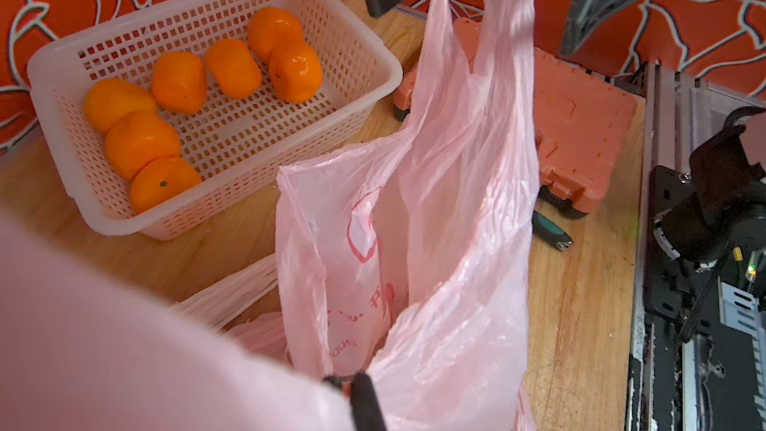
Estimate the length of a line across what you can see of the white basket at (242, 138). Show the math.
Real size ≈ 36.0 cm
Opposite edges: (55, 163), (374, 35)
Size in the image = √((374 - 55)² + (163 - 35)²) = 344 px
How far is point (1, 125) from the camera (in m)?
0.51
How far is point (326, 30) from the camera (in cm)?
57.1
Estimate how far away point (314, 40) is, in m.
0.59
